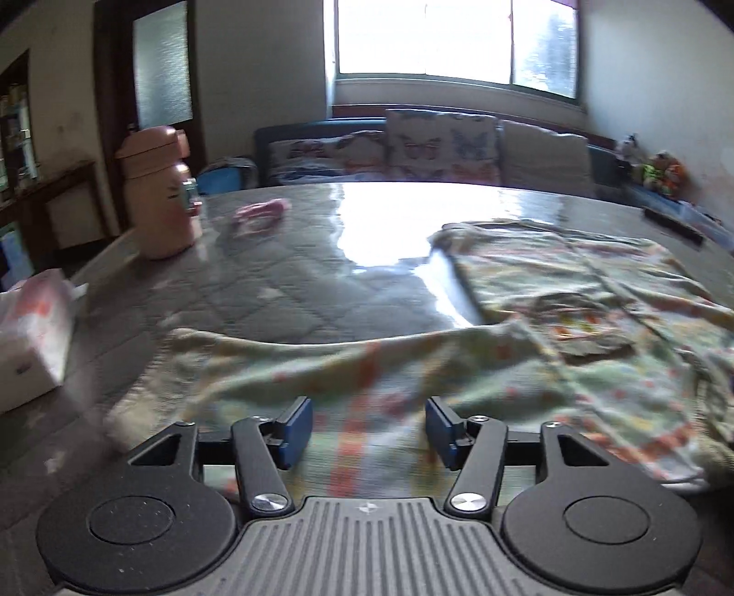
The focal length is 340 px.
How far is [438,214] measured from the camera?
1.381ft

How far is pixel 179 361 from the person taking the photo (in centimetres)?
19.4

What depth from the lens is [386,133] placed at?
1.575m

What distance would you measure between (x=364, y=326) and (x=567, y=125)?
9.834 ft

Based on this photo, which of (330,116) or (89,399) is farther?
(330,116)

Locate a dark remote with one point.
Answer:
(672, 226)

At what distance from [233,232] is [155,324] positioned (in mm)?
186

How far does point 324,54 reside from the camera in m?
1.453

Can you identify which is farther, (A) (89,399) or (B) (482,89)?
(B) (482,89)

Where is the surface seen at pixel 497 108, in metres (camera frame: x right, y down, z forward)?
(0.980, -1.649, 2.121)

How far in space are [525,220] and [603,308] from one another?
0.702 feet

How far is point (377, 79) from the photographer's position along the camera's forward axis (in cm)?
202.6

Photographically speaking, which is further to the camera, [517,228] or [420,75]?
[420,75]

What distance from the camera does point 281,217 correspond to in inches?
16.39

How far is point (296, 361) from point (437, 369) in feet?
0.270

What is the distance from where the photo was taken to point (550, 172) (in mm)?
1580

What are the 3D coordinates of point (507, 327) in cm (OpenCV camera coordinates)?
(8.8, 0.3, 20.8)

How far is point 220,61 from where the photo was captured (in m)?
1.393
